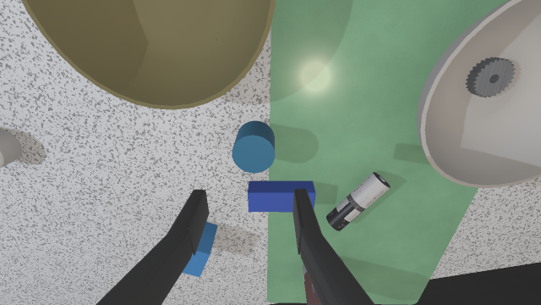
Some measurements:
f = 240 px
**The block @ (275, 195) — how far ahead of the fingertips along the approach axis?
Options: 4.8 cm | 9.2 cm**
9.2 cm

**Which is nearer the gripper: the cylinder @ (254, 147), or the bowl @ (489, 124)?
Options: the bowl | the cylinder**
the cylinder

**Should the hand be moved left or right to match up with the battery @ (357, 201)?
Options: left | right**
right

